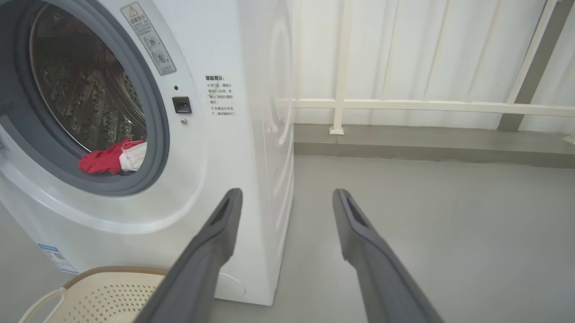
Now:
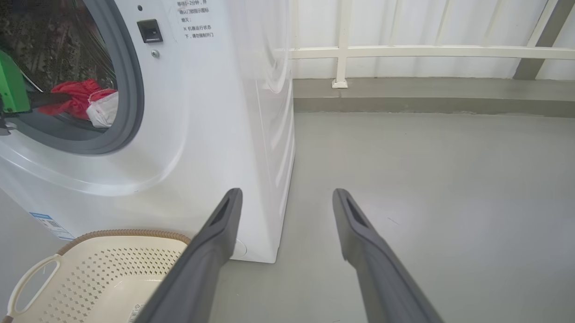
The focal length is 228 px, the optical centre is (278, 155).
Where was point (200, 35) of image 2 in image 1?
[224, 113]
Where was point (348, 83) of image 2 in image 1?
[344, 130]
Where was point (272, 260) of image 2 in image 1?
[269, 302]
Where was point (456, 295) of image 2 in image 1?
out of view
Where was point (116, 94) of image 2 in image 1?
[144, 144]
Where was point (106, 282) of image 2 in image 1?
[104, 318]
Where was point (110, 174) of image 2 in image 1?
[125, 213]
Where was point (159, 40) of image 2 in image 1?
[189, 112]
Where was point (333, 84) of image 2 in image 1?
[331, 130]
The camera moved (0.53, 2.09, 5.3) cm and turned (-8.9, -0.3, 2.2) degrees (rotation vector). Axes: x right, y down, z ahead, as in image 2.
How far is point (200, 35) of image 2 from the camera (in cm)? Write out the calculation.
Match in image 1: (224, 113)
Lens distortion: small
Corrected for the turn = (224, 113) rotated by (8.9, 0.3, -2.2) degrees = (221, 77)
Shift in y = 77 - 35 = 42 px
Pixels from centre = 77 - 155 = -78 px
Depth = (focal length * move down - pixels from centre * move ahead) / shift = (228 * 2.09 - (-78) * 5.3) / 42 = (476.52 - (-413.4)) / 42 = 889.92 / 42 = 21.2 cm
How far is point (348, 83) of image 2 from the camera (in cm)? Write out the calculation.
Match in image 1: (344, 130)
Lens distortion: small
Corrected for the turn = (344, 130) rotated by (8.9, 0.3, -2.2) degrees = (346, 91)
Shift in y = 91 - 83 = 8 px, too small to triangulate
Depth by eye ~ 108.6 cm
